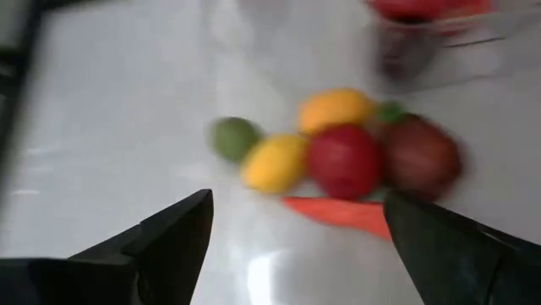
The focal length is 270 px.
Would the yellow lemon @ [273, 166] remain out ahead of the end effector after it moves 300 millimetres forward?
No

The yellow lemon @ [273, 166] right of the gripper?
No

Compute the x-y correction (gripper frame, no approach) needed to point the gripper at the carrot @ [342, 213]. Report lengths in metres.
0.051 metres to the right, 0.075 metres down

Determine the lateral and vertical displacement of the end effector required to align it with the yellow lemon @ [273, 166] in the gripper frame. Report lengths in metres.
0.010 metres to the left, 0.038 metres down

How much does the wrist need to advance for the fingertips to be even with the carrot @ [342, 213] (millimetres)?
114 millimetres

